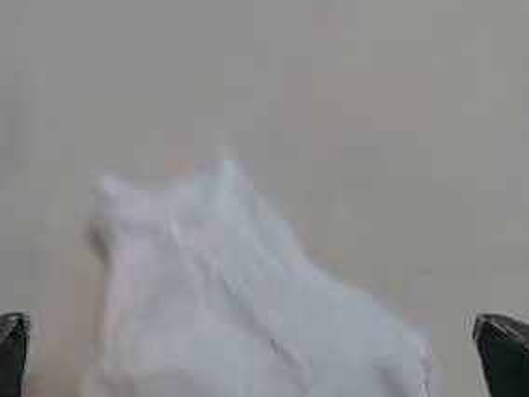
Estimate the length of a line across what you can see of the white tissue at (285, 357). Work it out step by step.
Physical size ≈ 6.7 cm
Edges: (96, 364), (429, 353)
Size in the image = sqrt((429 - 96)^2 + (364 - 353)^2) = 333 px
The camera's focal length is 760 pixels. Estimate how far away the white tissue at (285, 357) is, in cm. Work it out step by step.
Depth = focal length * physical size / size in the image = 760 * 6.7 / 333 = 15.3 cm
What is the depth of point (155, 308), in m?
0.156
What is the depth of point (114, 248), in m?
0.167
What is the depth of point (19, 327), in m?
0.102
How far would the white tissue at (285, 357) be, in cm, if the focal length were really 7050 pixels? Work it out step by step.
Depth = focal length * physical size / size in the image = 7050 * 6.7 / 333 = 141.8 cm
